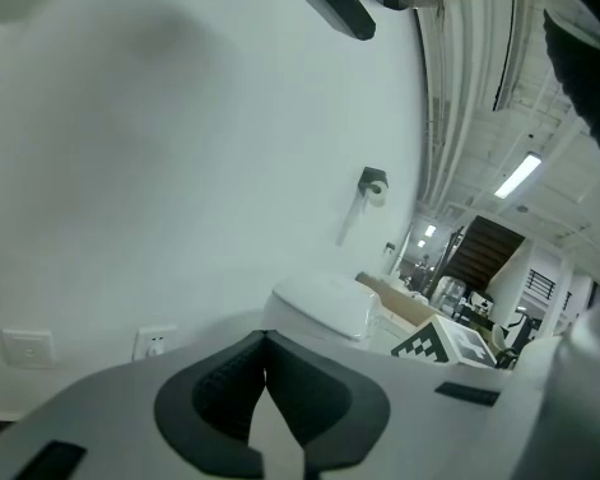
sensor-to-plain white wall at pixel column 111, row 139 distance: 154 millimetres
sensor-to-spot at pixel column 135, row 293 distance: 252 millimetres
sensor-to-spot at pixel column 243, row 117 distance: 302 millimetres
sensor-to-spot at pixel column 342, row 186 distance: 724 millimetres
sensor-to-spot at pixel column 246, row 210 distance: 395 millimetres
sensor-to-spot at pixel column 392, row 317 distance: 1197 millimetres
the spot at pixel column 359, row 113 compared to the spot at pixel column 284, row 106, nearer: the spot at pixel column 284, row 106
spatial distance the spot at pixel column 243, row 117 to the plain white wall at pixel column 111, row 139: 222 millimetres
